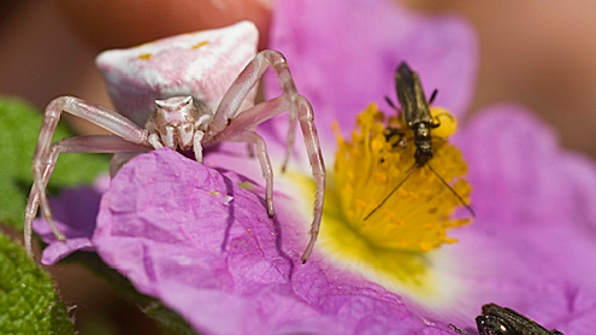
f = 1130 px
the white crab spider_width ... 0.5 inches
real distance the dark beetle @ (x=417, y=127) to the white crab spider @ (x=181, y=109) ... 0.6 inches
